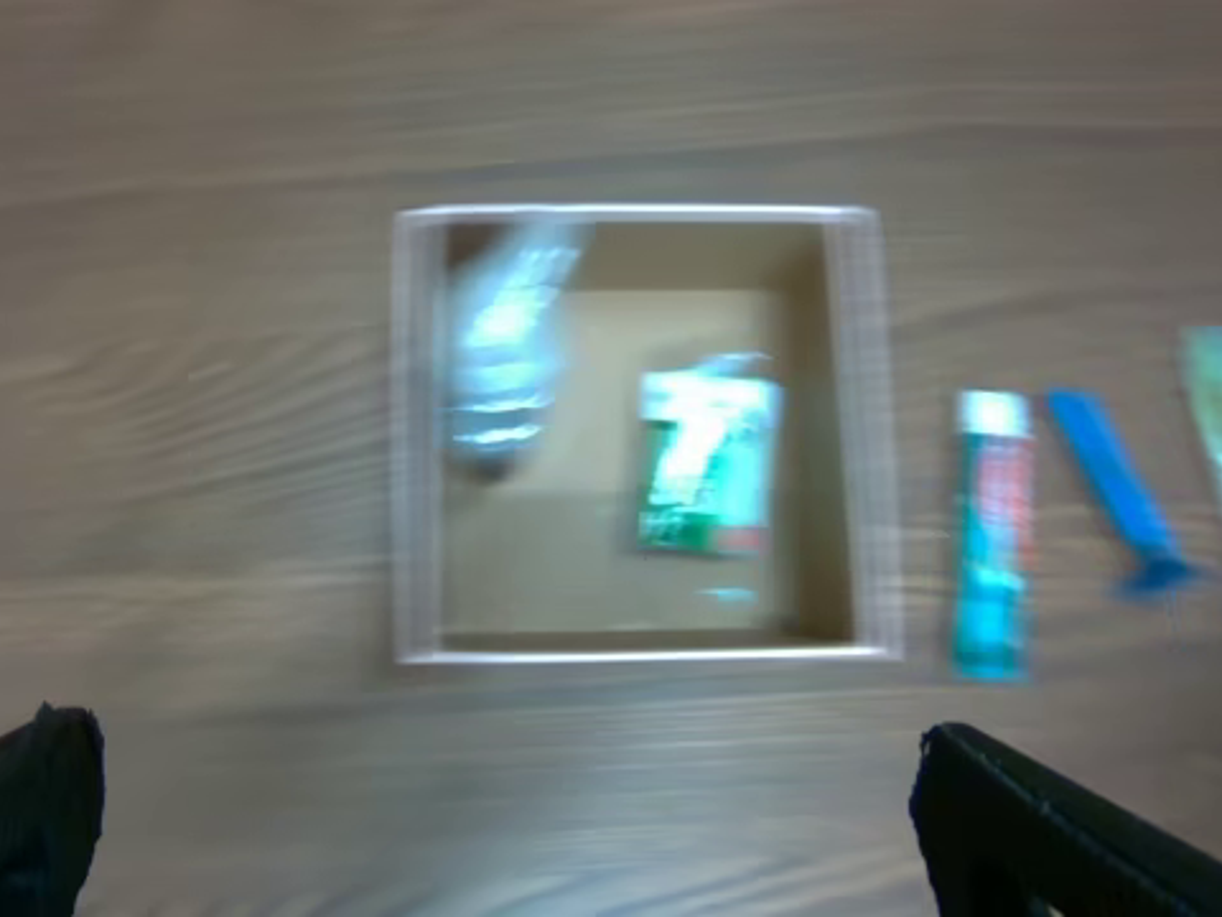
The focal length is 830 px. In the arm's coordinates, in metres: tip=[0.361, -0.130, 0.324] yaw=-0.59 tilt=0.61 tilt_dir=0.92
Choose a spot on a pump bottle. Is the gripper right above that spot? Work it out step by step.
Pump bottle: at (500, 357)
Going straight down, the gripper lands at: (488, 624)
Offset right in the image ≈ 0.002 m
Offset up in the image ≈ 0.101 m
Image right, in the arm's axes = (cos(yaw), sin(yaw)) = (cos(-0.59), sin(-0.59)) = (0.831, -0.556)
Image up, in the arm's axes = (-sin(yaw), cos(yaw)) = (0.556, 0.831)
Move = offset right · image right + offset up · image up = 0.002 · (0.831, -0.556) + 0.101 · (0.556, 0.831) = (0.058, 0.083) m
New position = tip + move = (0.361, -0.130) + (0.058, 0.083) = (0.419, -0.047) m
Distance to move = √(0.058² + 0.083²) = 0.101 m
Lined up (within 0.02 m)? 0.101 ≥ 0.02, so no
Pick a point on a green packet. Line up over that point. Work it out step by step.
Green packet: at (703, 467)
Going straight down, the gripper lands at: (488, 624)
Offset right in the image ≈ 0.104 m
Offset up in the image ≈ 0.077 m
Image right, in the arm's axes = (cos(yaw), sin(yaw)) = (cos(-0.59), sin(-0.59)) = (0.831, -0.556)
Image up, in the arm's axes = (-sin(yaw), cos(yaw)) = (0.556, 0.831)
Move = offset right · image right + offset up · image up = 0.104 · (0.831, -0.556) + 0.077 · (0.556, 0.831) = (0.129, 0.006) m
New position = tip + move = (0.361, -0.130) + (0.129, 0.006) = (0.490, -0.124) m
Distance to move = √(0.129² + 0.006²) = 0.129 m
Lined up before moving (within 0.02 m)? 0.129 ≥ 0.02, so no
